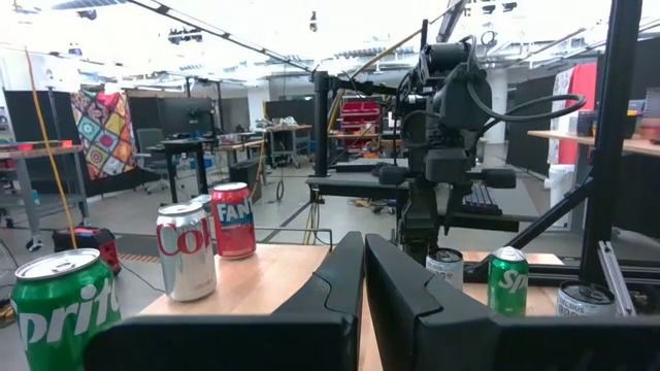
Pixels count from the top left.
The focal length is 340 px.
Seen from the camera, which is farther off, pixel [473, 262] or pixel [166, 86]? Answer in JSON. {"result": "pixel [166, 86]"}
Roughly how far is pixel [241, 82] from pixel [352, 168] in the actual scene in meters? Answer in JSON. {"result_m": 4.6}
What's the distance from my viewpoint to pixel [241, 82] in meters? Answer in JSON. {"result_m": 5.4}
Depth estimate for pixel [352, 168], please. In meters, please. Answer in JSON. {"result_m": 1.4}
